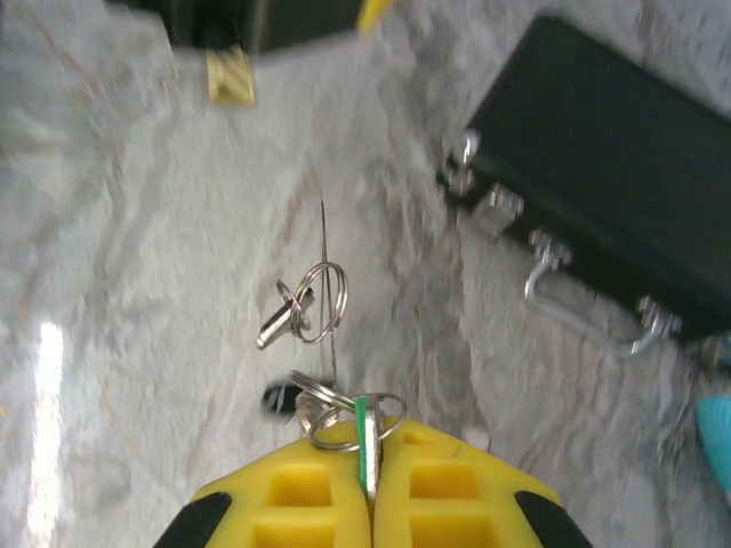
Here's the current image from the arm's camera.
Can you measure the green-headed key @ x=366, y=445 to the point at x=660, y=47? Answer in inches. 25.6
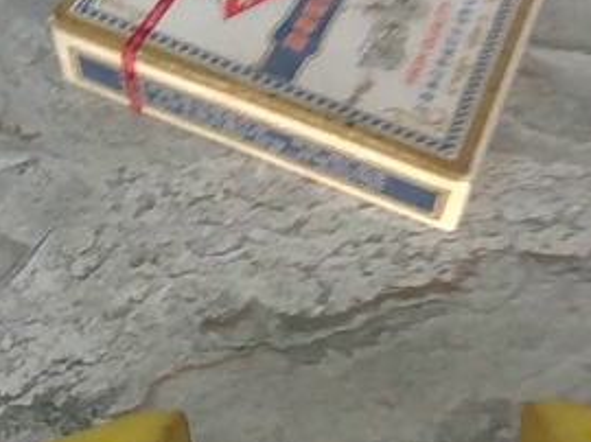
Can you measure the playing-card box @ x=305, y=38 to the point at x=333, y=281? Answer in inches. 1.9
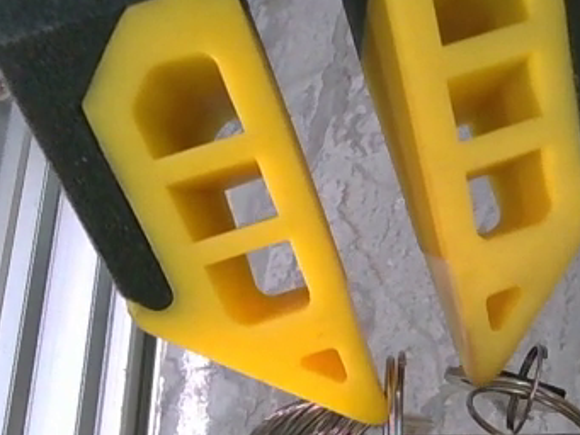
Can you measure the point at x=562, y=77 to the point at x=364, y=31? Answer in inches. 1.4
